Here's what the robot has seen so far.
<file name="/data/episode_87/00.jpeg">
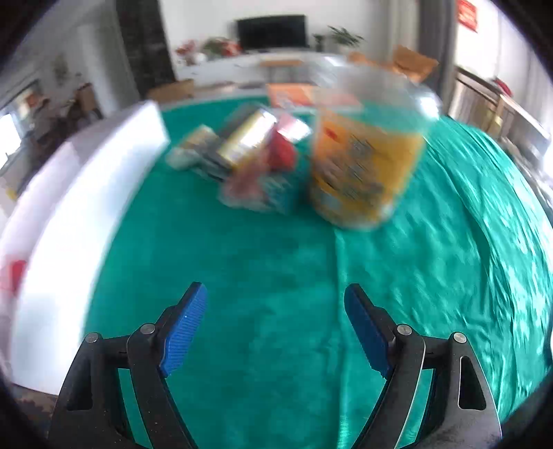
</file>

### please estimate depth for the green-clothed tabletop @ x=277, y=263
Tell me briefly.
21 cm from the camera.

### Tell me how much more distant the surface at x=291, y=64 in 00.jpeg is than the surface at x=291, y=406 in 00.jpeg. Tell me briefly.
189 cm behind.

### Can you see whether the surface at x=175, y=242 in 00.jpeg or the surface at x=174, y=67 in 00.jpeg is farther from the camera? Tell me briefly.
The surface at x=174, y=67 in 00.jpeg sits farther back.

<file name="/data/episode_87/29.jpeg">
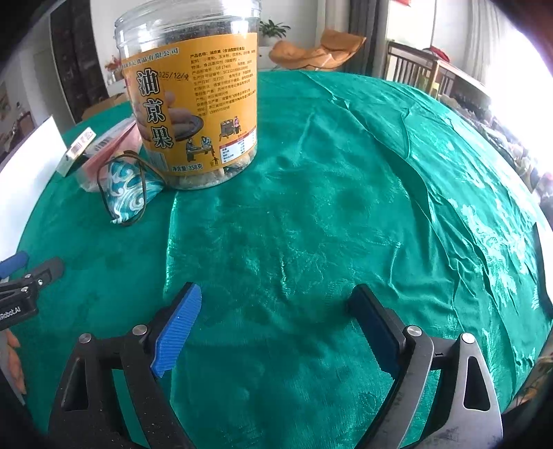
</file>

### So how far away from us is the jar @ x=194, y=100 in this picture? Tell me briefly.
About 11 cm.

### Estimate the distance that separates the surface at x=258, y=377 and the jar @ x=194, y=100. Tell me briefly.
It comes to 17 cm.

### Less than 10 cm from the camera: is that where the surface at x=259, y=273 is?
No.

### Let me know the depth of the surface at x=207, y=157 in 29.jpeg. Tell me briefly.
It's about 15 cm away.

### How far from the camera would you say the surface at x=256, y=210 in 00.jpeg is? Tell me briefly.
Estimated at 23 cm.

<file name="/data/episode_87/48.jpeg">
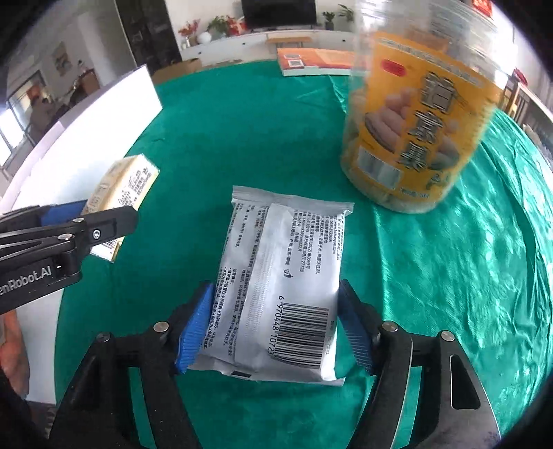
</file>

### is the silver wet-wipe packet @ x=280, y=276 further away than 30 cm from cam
No.

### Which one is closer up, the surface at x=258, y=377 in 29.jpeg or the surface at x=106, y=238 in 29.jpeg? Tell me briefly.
The surface at x=258, y=377 in 29.jpeg, it seems.

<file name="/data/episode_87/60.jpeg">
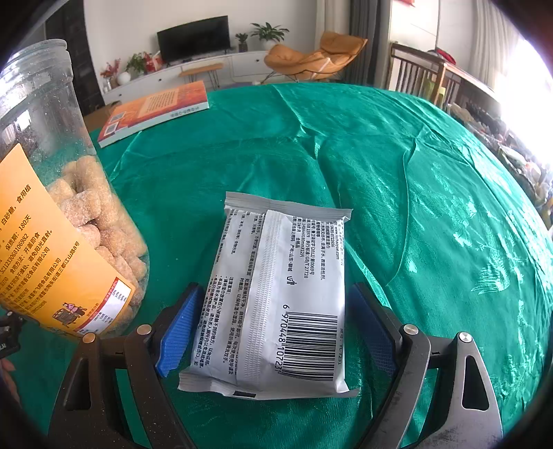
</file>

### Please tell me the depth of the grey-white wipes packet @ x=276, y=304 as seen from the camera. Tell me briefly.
Its depth is about 10 cm.

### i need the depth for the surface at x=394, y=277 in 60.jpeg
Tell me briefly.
Maybe 12 cm.

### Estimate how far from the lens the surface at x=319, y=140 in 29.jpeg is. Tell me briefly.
Depth: 22 cm.

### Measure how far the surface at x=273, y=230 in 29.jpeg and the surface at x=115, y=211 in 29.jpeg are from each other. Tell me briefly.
roughly 12 cm

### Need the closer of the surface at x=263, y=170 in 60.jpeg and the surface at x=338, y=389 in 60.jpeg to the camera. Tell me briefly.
The surface at x=338, y=389 in 60.jpeg.

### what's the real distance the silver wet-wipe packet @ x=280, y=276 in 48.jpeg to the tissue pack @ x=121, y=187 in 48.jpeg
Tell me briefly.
Close to 12 cm.

